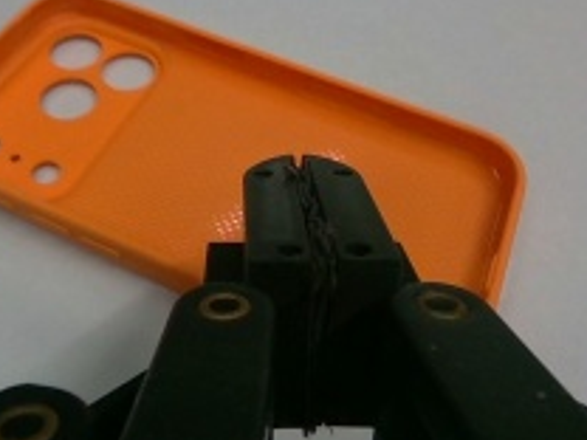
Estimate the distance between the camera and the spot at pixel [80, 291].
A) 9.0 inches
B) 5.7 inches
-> B
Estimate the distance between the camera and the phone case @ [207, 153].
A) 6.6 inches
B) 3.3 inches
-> A
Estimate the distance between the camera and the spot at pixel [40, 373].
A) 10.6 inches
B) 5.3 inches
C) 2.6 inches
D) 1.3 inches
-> B
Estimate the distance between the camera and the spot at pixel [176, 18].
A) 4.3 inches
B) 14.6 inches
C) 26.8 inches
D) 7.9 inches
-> D
